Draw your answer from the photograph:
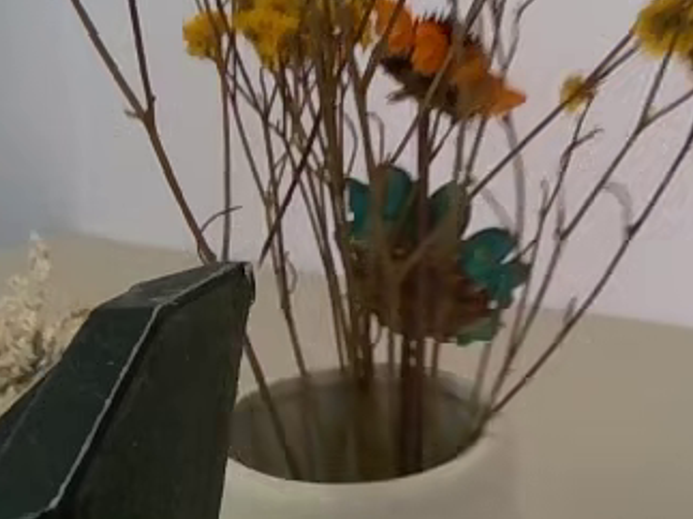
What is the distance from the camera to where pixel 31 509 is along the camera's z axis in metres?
0.061

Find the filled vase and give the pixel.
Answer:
[374,517]

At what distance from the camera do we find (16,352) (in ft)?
1.412

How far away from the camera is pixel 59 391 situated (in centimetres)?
7.0

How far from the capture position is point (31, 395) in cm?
7.1

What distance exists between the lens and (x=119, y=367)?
0.072m

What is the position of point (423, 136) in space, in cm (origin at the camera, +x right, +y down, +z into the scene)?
(1.7, -2.7, 18.5)

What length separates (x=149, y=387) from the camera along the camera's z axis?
0.240ft

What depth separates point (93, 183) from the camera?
84.6 centimetres

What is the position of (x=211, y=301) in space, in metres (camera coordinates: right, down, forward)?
(-0.014, 0.004, 0.091)

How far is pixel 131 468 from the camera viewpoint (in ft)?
0.227
